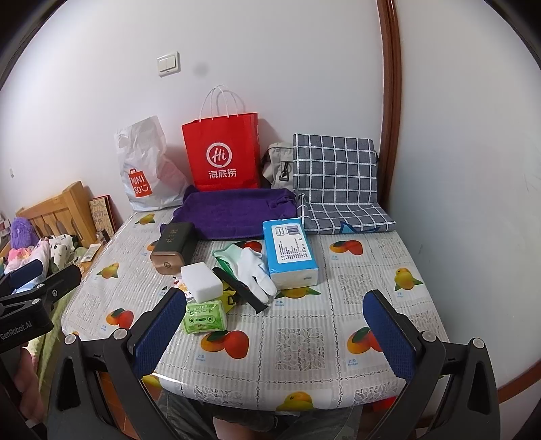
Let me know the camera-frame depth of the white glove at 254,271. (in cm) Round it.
38 centimeters.
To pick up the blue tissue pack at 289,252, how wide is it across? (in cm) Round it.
9 centimeters.
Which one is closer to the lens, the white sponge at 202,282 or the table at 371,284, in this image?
The white sponge.
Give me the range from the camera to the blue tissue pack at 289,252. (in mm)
397 millimeters.
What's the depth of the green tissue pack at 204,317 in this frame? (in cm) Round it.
31 centimeters.
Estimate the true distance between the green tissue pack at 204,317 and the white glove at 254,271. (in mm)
128 millimeters.
